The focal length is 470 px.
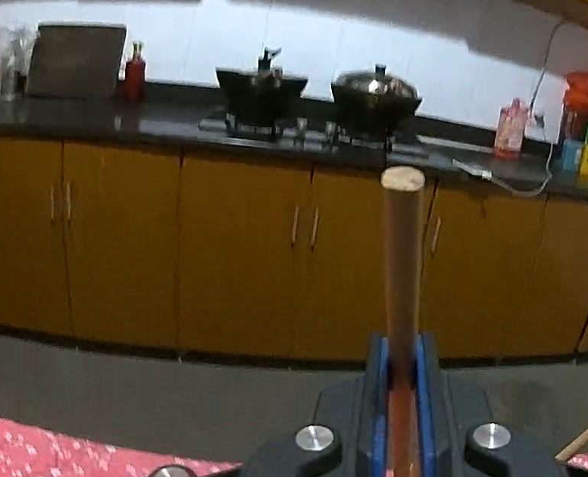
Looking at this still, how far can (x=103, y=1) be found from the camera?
5.306 ft

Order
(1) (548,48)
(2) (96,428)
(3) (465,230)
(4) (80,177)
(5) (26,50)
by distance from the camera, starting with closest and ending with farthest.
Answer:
1. (2) (96,428)
2. (4) (80,177)
3. (3) (465,230)
4. (5) (26,50)
5. (1) (548,48)

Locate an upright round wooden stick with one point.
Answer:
(399, 260)

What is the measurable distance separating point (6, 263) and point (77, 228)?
0.34m

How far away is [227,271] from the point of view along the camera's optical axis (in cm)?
142.3

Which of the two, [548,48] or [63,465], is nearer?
[63,465]

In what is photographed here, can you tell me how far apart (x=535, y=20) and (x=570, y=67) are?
0.29m

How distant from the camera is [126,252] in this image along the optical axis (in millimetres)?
1380

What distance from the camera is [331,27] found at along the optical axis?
1.71m

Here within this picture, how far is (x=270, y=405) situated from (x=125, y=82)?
50.89 inches

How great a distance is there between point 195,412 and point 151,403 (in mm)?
142

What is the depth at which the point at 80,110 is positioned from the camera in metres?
1.47

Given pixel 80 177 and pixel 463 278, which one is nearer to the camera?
pixel 80 177

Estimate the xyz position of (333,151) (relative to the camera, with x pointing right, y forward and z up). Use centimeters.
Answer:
(11.2, 133.9, 25.4)

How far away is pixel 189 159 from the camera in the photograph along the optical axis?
1292 mm

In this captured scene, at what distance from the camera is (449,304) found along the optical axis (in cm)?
151.9

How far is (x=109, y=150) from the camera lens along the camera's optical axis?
126.6 cm

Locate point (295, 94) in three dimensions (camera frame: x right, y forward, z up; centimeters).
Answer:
(-0.6, 149.3, 47.4)
